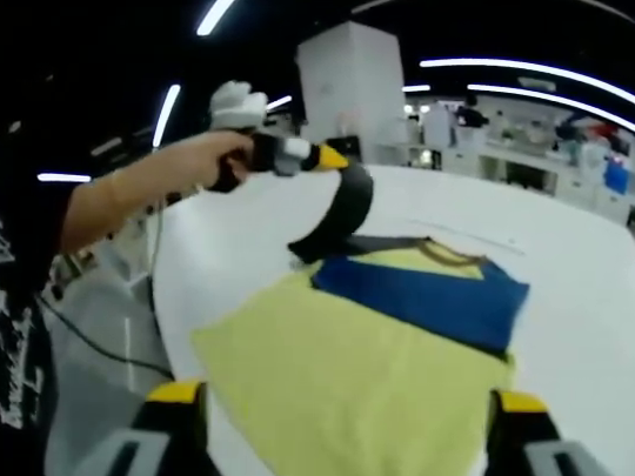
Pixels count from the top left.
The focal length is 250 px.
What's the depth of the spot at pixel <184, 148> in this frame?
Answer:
Roughly 22.6 centimeters.
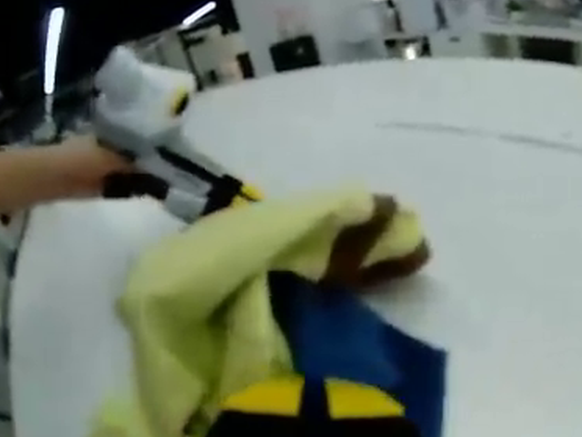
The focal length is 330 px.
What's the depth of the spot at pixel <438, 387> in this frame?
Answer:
Roughly 13.1 centimeters.
